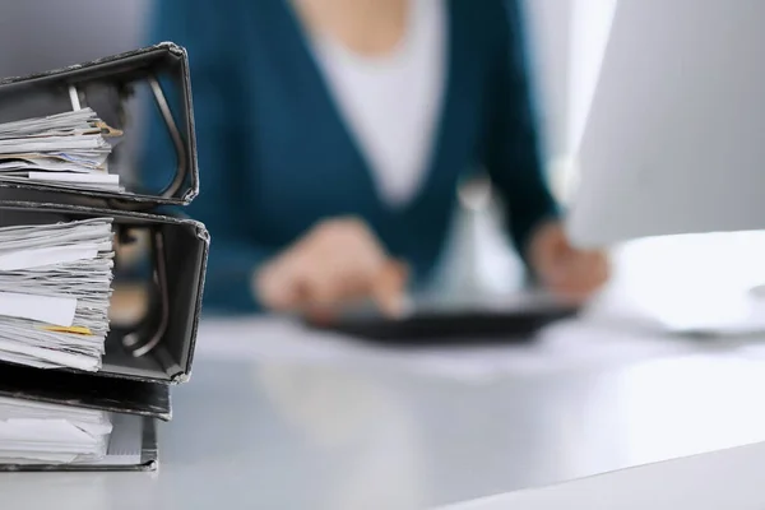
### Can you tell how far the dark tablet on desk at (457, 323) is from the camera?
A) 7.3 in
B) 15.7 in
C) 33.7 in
C)

